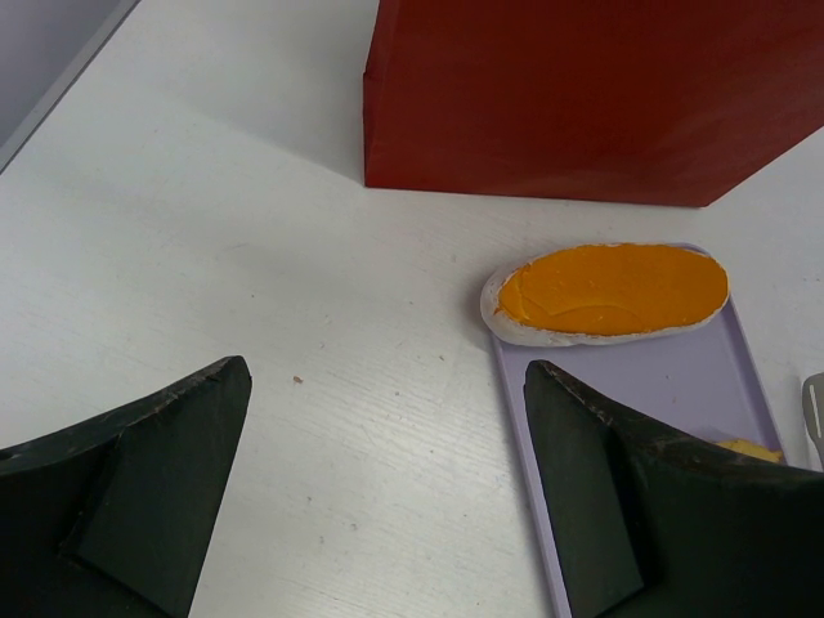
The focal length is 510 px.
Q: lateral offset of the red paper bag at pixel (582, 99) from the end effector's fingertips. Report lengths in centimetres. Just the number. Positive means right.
11.6
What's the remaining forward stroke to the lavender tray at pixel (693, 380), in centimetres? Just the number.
13.8
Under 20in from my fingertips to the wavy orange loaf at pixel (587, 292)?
yes
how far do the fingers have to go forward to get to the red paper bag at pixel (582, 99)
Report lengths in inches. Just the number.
8.7
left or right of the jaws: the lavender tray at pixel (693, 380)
right
